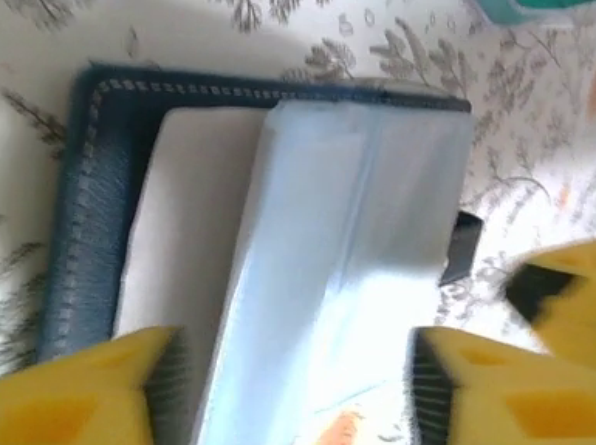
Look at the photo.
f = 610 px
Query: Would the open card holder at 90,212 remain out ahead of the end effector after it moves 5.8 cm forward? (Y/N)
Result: N
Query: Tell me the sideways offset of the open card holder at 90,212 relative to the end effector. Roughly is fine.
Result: 0.04 m left
